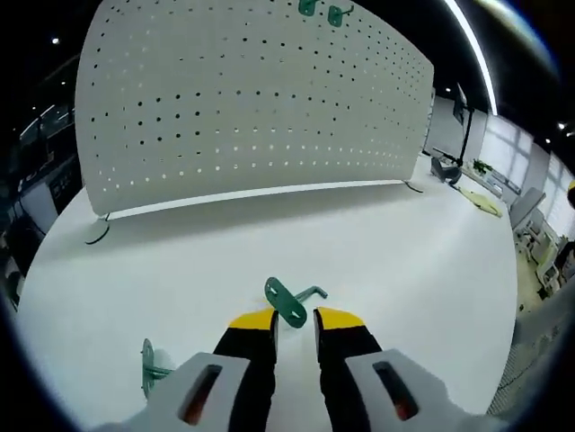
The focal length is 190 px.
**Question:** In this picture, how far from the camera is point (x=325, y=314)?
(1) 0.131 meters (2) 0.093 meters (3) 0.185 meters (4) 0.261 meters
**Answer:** (2)

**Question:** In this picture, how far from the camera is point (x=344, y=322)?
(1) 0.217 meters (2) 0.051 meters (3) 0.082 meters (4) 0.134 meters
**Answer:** (3)

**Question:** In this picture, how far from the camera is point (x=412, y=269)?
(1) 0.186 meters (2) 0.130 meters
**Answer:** (1)

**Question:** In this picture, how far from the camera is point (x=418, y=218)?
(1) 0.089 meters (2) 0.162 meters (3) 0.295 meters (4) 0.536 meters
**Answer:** (3)

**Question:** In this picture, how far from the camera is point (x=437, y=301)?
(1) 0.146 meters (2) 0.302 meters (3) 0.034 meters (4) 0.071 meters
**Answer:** (1)

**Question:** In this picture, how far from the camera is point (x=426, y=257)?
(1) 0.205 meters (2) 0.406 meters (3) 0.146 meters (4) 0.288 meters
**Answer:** (1)

